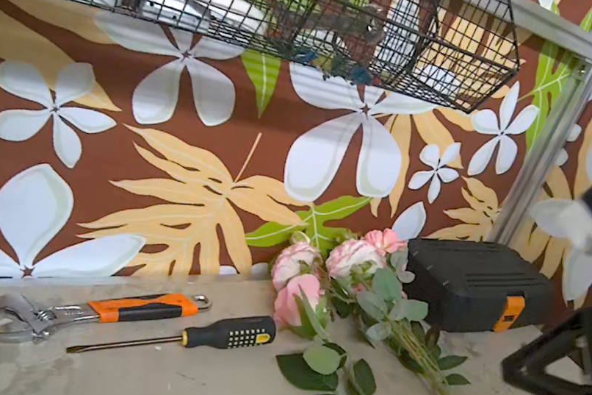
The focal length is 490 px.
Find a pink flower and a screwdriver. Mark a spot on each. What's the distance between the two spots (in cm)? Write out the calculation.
Pink flower: pixel (297, 260), depth: about 59.1 cm
Screwdriver: pixel (239, 330), depth: about 49.4 cm
Offset in the image plane: about 8.0 cm
Depth offset = 59.1 - 49.4 = 9.7 cm
Total distance = sqrt(offset in the image plane^2 + depth offset^2) = sqrt(8.0^2 + 9.7^2) = 12.6 cm
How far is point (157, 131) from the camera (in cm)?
50.8
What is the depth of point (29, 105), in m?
0.439
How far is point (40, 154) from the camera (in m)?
0.463
